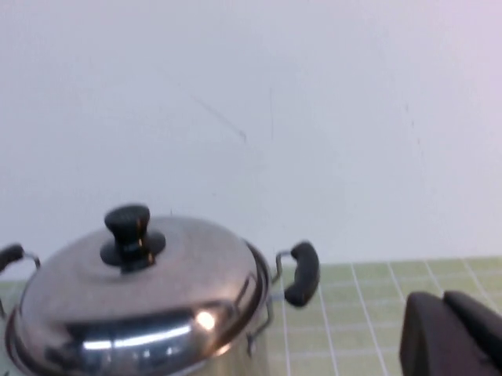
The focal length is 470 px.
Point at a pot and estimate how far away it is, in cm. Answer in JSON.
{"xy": [155, 295], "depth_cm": 37.0}
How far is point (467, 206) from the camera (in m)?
0.599
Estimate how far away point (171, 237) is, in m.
0.453
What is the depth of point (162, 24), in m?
0.526
